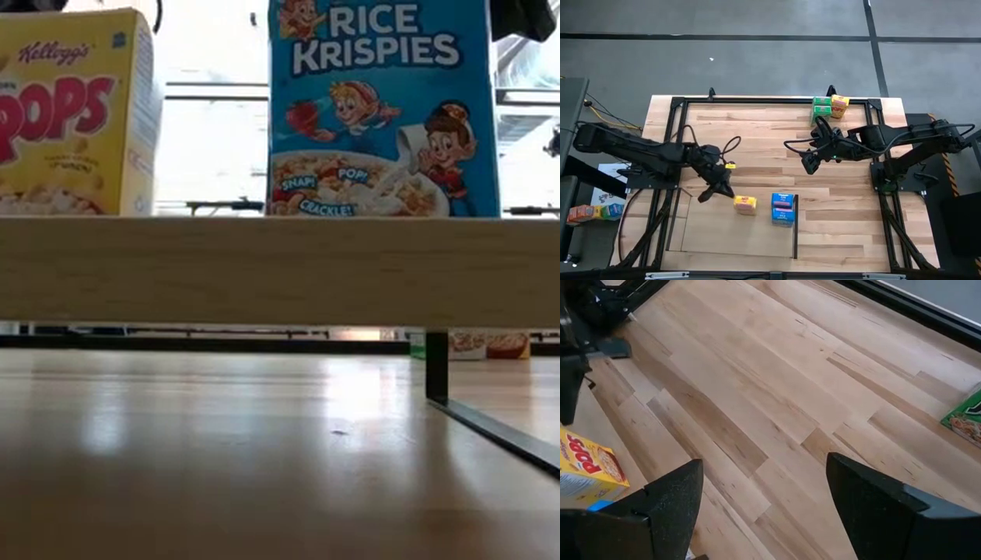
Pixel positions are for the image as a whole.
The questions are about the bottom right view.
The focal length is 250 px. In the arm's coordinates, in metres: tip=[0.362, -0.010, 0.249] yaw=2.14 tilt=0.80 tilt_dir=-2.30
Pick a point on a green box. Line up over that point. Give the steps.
Green box: pixel (968, 416)
Spot straight below the gripper: (800, 508)
Gap right in the image: about 0.205 m
Gap up in the image: about 0.097 m
Image right, in the arm's axes = (cos(yaw), sin(yaw)) = (cos(2.14), sin(2.14)) = (-0.539, 0.842)
Image up, in the arm's axes = (-sin(yaw), cos(yaw)) = (-0.842, -0.539)
Move = gap right * image right + gap up * image up = 0.205 * (-0.539, 0.842) + 0.097 * (-0.842, -0.539) = (-0.192, 0.120) m
New position = tip + move = (0.362, -0.010) + (-0.192, 0.120) = (0.170, 0.110) m
Distance to move = sqrt((-0.192)^2 + 0.120^2) = 0.226 m
Lined up before moving (within 0.02 m)? 0.226 >= 0.02, so no
